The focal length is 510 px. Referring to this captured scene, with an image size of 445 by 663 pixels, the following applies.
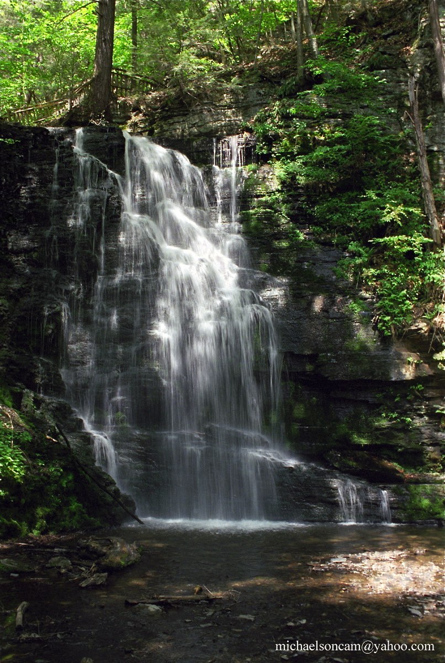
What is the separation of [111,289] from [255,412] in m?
3.85

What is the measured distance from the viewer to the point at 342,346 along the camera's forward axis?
31.2 ft

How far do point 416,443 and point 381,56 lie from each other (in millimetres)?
10477

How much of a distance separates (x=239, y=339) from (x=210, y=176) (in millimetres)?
5061

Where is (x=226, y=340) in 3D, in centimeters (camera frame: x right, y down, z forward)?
(8, 16, 961)

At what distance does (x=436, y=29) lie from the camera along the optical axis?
458 inches

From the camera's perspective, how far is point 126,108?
1505 centimetres

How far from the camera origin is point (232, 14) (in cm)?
1739

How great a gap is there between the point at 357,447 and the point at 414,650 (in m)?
5.25

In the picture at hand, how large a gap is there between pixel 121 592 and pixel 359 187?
33.7 feet

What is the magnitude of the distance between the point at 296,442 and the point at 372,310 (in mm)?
2965

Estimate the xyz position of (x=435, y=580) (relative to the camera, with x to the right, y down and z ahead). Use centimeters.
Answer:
(216, 253, 514)

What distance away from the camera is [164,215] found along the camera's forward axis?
38.5 feet

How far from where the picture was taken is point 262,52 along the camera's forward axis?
17.8 meters

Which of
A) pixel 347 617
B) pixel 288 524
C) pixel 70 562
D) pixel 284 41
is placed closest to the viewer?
pixel 347 617

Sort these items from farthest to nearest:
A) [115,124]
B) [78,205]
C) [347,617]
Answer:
1. [115,124]
2. [78,205]
3. [347,617]

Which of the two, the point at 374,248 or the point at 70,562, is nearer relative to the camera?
the point at 70,562

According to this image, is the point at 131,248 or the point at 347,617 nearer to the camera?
the point at 347,617

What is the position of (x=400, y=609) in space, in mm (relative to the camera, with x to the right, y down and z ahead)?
(1561, 2439, 4449)

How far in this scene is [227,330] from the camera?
381 inches

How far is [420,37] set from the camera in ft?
44.2

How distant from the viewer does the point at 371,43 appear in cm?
1430

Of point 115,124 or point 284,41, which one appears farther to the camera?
point 284,41
